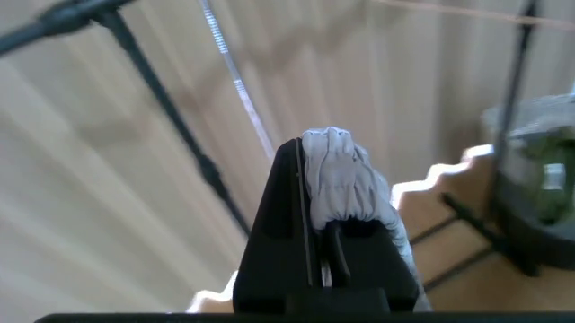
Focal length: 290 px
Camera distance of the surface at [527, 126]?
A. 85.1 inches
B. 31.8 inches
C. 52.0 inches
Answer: B. 31.8 inches
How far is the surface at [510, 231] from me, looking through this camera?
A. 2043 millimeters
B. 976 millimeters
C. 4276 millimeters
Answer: B. 976 millimeters
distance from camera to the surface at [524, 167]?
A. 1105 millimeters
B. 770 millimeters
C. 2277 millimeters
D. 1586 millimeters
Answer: B. 770 millimeters
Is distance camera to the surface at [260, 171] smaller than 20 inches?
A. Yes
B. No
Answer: B. No
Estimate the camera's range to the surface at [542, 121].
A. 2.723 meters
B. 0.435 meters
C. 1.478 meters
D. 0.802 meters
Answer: D. 0.802 meters
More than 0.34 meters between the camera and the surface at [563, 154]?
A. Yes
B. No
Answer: A. Yes
